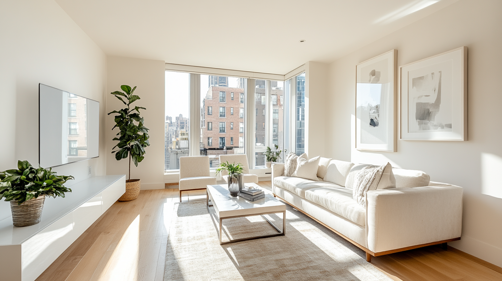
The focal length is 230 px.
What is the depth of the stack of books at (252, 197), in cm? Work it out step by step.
Edges: (238, 192), (264, 197)
Real span ≈ 32.5 cm
Span in pixels = √((264 − 238)² + (197 − 192)²) = 26 px
Depth = focal length × real span / span in pixels = 230 × 32.5 / 26 = 287.5 cm
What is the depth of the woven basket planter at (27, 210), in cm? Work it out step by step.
Edges: (9, 201), (44, 201)
Real span ≈ 25.7 cm
Span in pixels = 44 − 9 = 35 px
Depth = focal length × real span / span in pixels = 230 × 25.7 / 35 = 168.9 cm
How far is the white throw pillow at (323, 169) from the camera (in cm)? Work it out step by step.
Edges: (326, 157), (318, 177)
Real span ≈ 36.1 cm
Span in pixels = √((326 − 318)² + (177 − 157)²) = 22 px
Depth = focal length × real span / span in pixels = 230 × 36.1 / 22 = 377.4 cm
